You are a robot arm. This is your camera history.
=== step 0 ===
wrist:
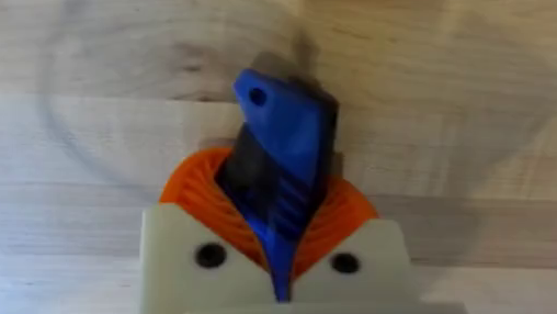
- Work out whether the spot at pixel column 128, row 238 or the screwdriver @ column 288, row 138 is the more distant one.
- The spot at pixel column 128, row 238
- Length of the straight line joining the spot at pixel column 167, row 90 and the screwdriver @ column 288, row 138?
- 6.1 centimeters
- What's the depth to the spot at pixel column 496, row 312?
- 25.0 centimeters
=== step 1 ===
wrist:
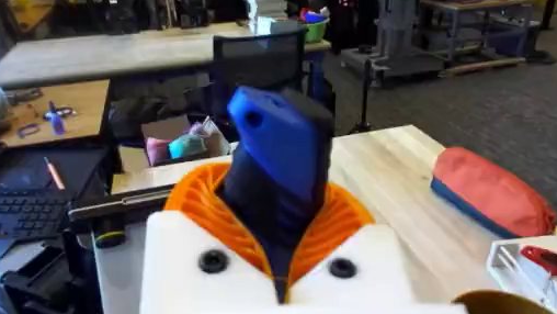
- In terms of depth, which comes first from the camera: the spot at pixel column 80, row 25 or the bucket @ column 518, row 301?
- The bucket @ column 518, row 301
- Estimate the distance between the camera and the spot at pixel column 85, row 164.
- 89.8 centimeters
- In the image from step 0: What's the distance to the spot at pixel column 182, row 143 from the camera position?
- 19.5 centimeters
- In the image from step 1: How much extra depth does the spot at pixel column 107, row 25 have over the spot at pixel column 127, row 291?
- 234.1 centimeters
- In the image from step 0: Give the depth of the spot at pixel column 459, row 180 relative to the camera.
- 20.9 centimeters
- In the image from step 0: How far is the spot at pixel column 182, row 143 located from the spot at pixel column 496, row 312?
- 21.6 centimeters
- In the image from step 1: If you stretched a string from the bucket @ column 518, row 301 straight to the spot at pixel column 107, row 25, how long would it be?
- 276.7 centimeters
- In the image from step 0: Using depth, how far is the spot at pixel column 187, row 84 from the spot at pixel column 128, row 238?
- 9.4 centimeters
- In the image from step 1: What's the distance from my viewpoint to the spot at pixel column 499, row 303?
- 45.8 centimeters
